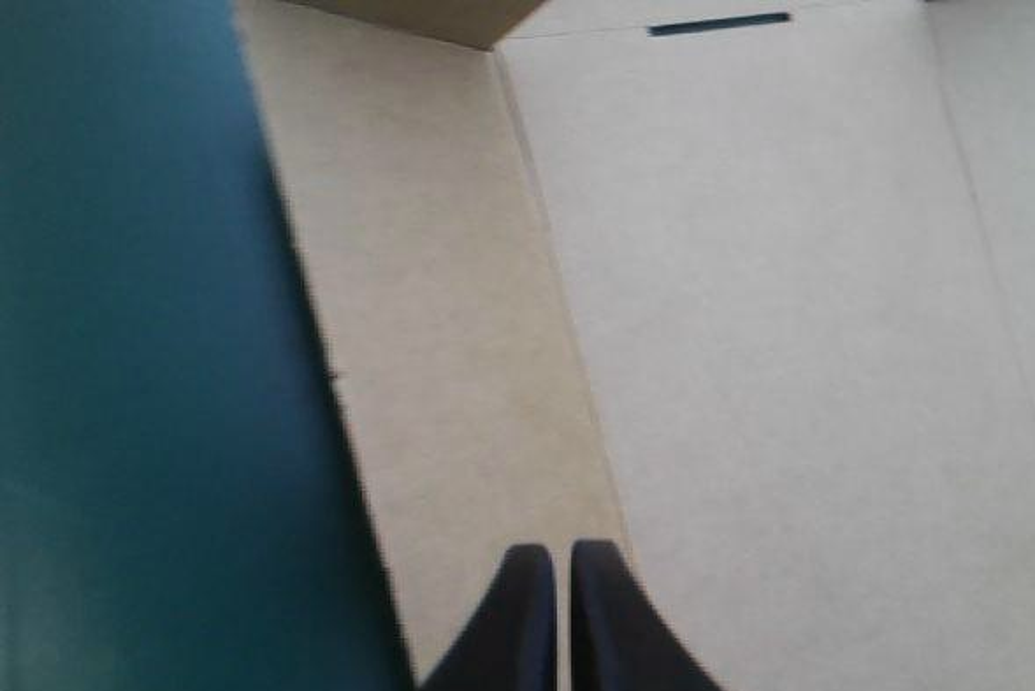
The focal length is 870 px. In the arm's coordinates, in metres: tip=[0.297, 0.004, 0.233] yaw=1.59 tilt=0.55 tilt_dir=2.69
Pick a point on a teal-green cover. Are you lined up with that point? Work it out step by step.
Teal-green cover: at (201, 646)
Going straight down, the gripper lands at: (443, 550)
Error right in the image: about -0.065 m
Error up in the image: about -0.027 m
Image right, in the arm's axes = (cos(yaw), sin(yaw)) = (cos(1.59), sin(1.59)) = (-0.019, 1.000)
Image up, in the arm's axes = (-sin(yaw), cos(yaw)) = (-1.000, -0.019)
Move = error right * image right + error up * image up = -0.065 * (-0.019, 1.000) + (-0.027) * (-1.000, -0.019) = (0.028, -0.064) m
Target = tip + move = (0.297, 0.004) + (0.028, -0.064) = (0.325, -0.060) m
Length of the move = sqrt(0.028^2 + (-0.064)^2) = 0.070 m
Lined up (within 0.02 m)? 0.070 >= 0.02, so no
